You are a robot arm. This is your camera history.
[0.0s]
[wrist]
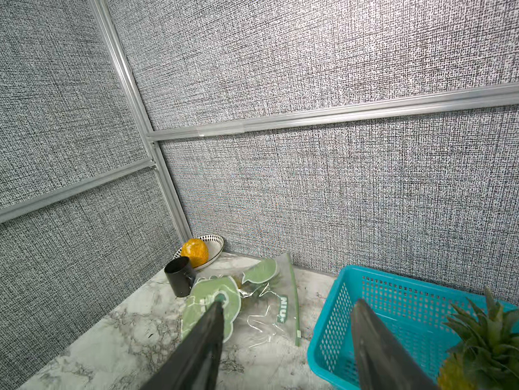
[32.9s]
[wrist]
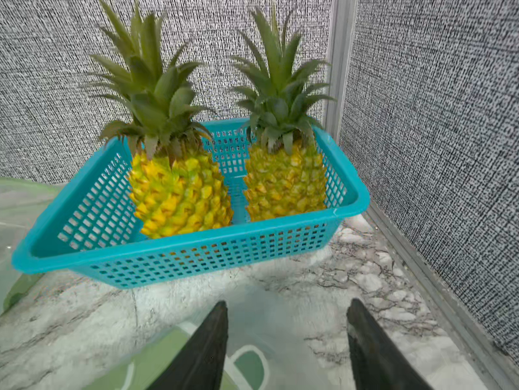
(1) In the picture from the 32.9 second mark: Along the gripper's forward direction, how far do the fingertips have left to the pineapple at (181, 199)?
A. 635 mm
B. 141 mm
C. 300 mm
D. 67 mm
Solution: B
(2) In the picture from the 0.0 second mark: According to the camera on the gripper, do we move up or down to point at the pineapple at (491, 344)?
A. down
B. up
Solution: A
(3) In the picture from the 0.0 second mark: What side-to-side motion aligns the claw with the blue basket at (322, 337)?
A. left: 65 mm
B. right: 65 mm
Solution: B
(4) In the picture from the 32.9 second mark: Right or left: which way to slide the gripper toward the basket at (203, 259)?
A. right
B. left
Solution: B
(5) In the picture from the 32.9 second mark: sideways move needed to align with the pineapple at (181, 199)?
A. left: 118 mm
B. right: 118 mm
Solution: A
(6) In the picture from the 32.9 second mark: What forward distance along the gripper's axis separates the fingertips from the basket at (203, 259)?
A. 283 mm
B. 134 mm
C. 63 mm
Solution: B
